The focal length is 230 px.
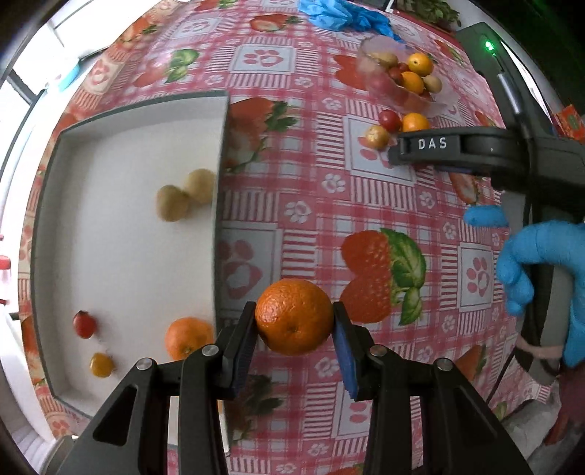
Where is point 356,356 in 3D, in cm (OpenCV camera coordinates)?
(2.3, 3.9, 7.4)

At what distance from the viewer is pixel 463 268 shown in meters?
0.193

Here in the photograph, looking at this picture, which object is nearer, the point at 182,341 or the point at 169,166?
the point at 182,341

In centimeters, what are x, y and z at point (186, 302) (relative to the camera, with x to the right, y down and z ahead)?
(-8.4, 4.1, 15.7)

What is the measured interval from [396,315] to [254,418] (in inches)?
6.05

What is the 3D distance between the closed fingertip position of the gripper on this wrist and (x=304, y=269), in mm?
48

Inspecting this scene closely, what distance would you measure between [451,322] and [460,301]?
2.5cm

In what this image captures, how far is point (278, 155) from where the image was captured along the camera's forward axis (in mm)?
184

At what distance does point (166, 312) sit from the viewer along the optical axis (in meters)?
0.153

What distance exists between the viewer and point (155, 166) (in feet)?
0.542

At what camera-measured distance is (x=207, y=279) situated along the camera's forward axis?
162mm

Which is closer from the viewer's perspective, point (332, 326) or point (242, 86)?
point (332, 326)

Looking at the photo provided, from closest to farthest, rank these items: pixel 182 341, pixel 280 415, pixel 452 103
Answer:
pixel 182 341
pixel 280 415
pixel 452 103

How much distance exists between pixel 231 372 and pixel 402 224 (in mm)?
184

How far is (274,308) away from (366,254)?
110 millimetres

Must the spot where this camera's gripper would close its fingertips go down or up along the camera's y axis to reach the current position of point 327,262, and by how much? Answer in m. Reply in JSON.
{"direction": "up", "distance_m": 0.025}

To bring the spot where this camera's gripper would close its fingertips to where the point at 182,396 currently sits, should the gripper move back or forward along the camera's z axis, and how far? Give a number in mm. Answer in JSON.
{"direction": "back", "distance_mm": 80}

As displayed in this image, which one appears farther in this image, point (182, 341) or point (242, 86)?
point (242, 86)

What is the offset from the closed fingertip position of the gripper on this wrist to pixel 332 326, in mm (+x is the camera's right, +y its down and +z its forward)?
(18, 2, -27)

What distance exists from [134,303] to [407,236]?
0.247 meters

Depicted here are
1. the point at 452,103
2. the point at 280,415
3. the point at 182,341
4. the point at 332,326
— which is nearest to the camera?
the point at 332,326

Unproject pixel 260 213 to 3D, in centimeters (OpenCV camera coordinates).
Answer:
(-2.7, -2.8, 17.6)

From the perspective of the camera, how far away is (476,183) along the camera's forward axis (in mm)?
212

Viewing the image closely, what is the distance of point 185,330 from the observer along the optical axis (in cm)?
13.0

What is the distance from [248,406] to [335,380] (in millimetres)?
78

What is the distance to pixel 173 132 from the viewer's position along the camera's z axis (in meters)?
0.171

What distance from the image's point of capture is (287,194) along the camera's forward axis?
18.0 centimetres
